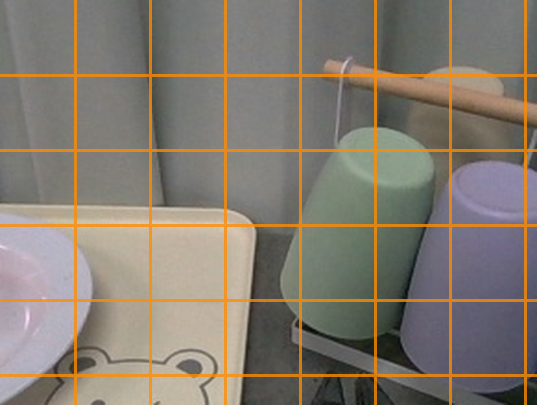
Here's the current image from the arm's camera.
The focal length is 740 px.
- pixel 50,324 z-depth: 0.473 metres.
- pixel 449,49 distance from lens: 0.550 metres.
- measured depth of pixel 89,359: 0.486 metres.
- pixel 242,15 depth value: 0.522 metres.
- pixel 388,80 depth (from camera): 0.449 metres.
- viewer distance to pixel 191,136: 0.596 metres.
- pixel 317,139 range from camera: 0.559 metres.
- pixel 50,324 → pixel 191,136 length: 0.197 metres.
